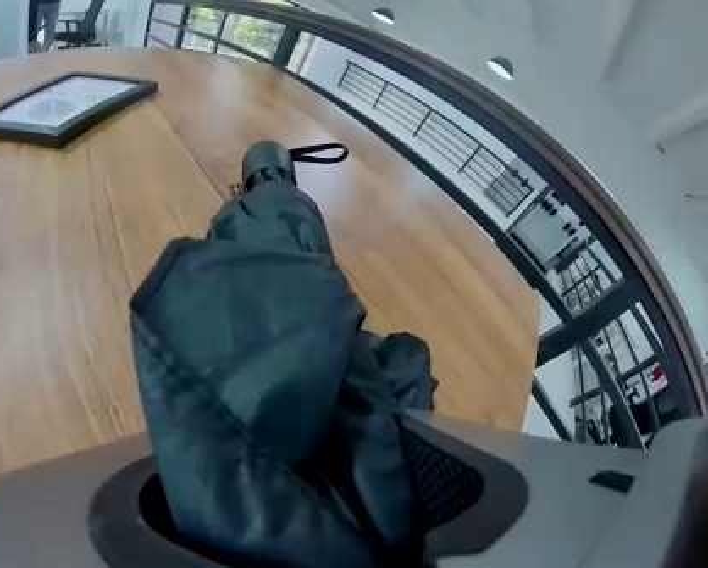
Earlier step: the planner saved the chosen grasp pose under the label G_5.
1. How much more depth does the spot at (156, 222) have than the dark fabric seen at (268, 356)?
It's 5.7 cm deeper.
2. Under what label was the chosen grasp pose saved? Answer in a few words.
Label G_5
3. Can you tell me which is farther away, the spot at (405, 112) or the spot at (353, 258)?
The spot at (405, 112) is further away.
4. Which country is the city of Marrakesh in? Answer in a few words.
Morocco
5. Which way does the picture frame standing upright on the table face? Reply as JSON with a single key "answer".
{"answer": "The frame is not standing upright; it is lying flat on the table."}
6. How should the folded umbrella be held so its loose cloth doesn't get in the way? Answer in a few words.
Gather the cloth and grip it gently
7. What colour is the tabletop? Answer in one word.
Brown
